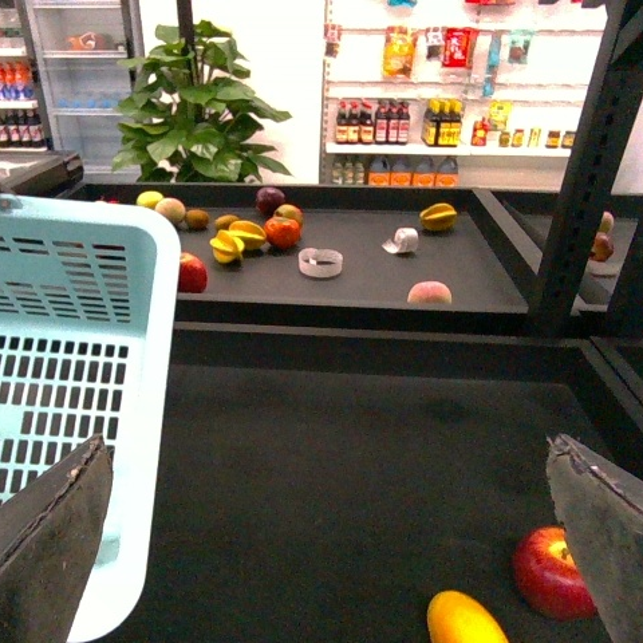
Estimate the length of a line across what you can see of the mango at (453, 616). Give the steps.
Actual size ≈ 5.7 cm
Opposite edges: (426, 616), (492, 616)
Apparent size = 492 - 426 = 66 px
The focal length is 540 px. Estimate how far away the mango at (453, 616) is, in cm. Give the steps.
Depth = focal length × actual size / apparent size = 540 × 5.7 / 66 = 46.6 cm
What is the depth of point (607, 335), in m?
0.859
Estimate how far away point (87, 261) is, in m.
0.420
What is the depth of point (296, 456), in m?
0.697
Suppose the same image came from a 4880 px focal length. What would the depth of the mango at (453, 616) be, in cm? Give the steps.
Depth = focal length × actual size / apparent size = 4880 × 5.7 / 66 = 421.5 cm
